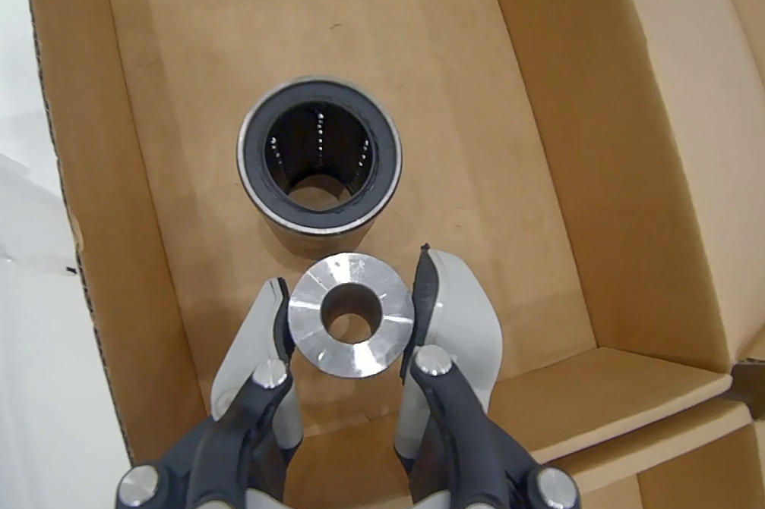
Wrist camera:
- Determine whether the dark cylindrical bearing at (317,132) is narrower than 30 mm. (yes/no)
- No.
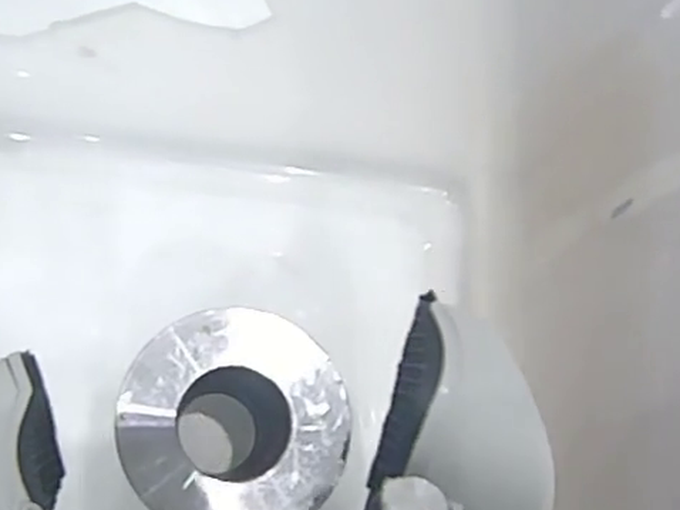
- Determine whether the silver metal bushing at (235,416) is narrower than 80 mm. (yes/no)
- Yes.
